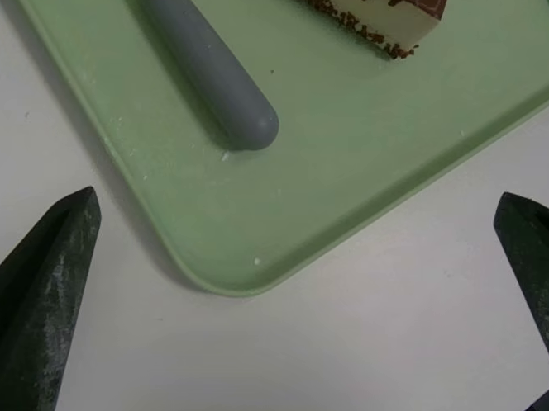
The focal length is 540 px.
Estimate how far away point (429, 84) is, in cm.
28.3
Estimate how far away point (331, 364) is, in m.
0.262
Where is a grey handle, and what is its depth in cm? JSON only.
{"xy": [242, 109], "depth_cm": 23.2}
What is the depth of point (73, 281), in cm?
10.5
